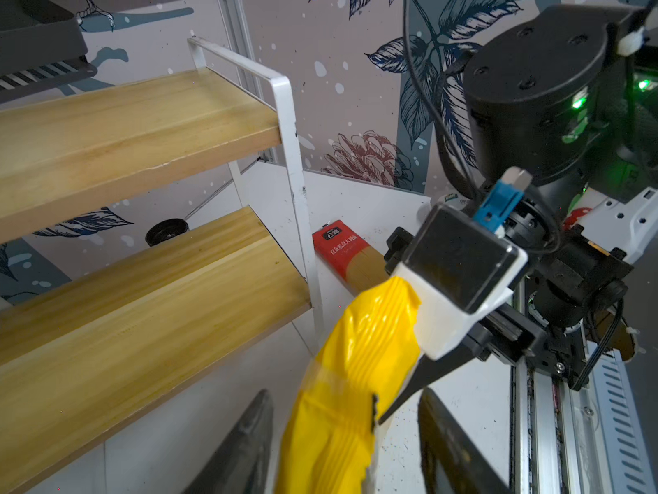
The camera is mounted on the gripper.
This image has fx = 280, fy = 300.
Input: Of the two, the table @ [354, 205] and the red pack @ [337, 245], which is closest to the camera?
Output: the red pack
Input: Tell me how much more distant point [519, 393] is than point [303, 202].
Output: 5.5 in
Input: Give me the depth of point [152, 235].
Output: 17.8 in
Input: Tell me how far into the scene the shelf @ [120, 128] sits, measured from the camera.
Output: 7.6 in
